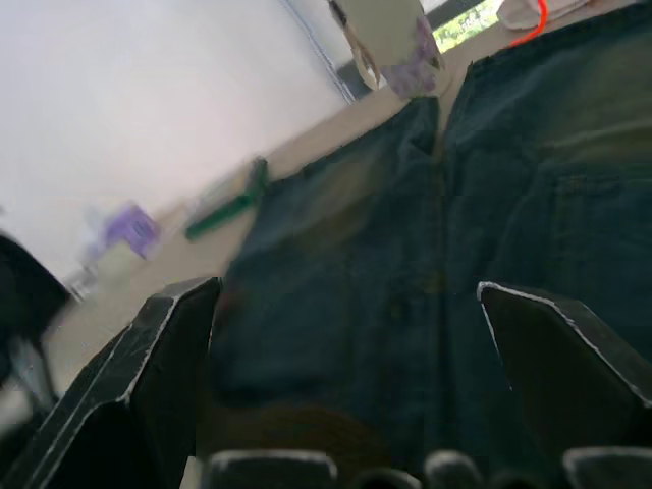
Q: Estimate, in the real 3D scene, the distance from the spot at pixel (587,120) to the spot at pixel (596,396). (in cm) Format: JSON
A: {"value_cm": 29.7}
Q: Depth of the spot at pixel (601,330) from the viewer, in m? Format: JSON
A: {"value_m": 0.070}
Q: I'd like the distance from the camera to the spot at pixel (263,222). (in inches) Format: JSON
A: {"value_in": 20.3}
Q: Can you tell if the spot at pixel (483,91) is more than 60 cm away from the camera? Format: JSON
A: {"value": false}
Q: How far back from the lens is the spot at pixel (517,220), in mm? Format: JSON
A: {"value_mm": 262}
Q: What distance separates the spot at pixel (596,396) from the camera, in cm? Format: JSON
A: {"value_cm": 6.6}
